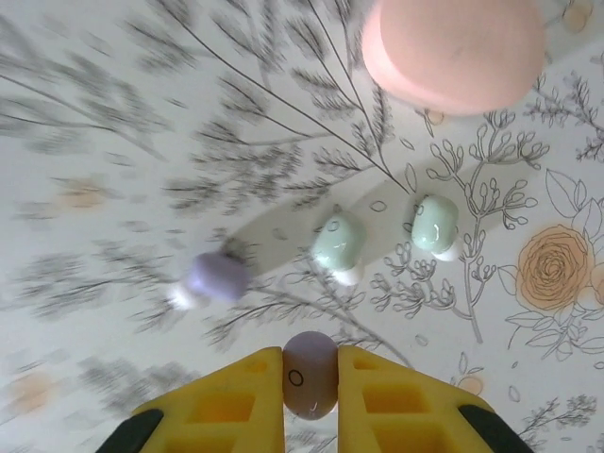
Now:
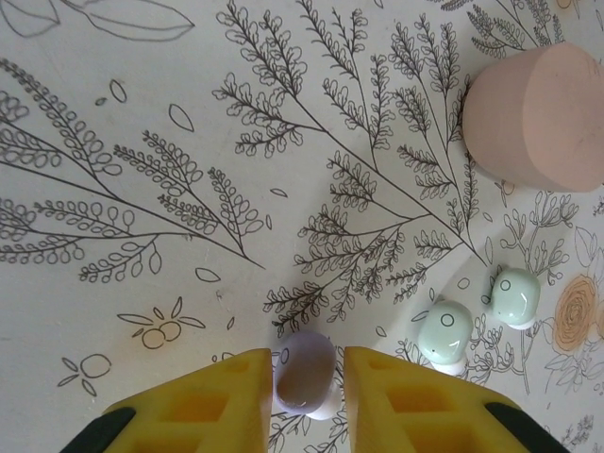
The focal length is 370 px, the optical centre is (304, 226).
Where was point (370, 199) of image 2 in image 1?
[264, 115]
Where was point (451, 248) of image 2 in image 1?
[360, 169]
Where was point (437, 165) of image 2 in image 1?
[338, 89]
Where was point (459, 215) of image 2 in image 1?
[368, 139]
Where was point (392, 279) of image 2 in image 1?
[289, 188]
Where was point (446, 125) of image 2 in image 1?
[348, 53]
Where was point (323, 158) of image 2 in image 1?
[214, 77]
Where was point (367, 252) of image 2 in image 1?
[262, 160]
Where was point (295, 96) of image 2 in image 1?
[187, 27]
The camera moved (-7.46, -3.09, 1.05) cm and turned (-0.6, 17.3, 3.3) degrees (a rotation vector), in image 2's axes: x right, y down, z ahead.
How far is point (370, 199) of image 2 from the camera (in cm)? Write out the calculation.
In image 1: (264, 115)
Lens distortion: small
Corrected for the turn = (264, 115) rotated by (0.6, -17.3, -3.3) degrees = (136, 107)
Disparity in x = 136 − 370 = -234 px
Pixels from centre = 136 − 304 = -168 px
Depth = (focal length × move right − pixels from centre × move ahead) / disparity = (370 × (-7.46) − (-168) × 1.05) / (-234) = (-2760.2 − (-176.4)) / (-234) = -2583.8 / (-234) = 11.0 cm
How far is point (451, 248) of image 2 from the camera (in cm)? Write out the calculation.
In image 1: (360, 169)
Lens distortion: small
Corrected for the turn = (360, 169) rotated by (0.6, -17.3, -3.3) degrees = (244, 165)
Disparity in x = 244 − 451 = -207 px
Pixels from centre = 244 − 304 = -60 px
Depth = (focal length × move right − pixels from centre × move ahead) / disparity = (370 × (-7.46) − (-60) × 1.05) / (-207) = (-2760.2 − (-63)) / (-207) = -2697.2 / (-207) = 13.0 cm
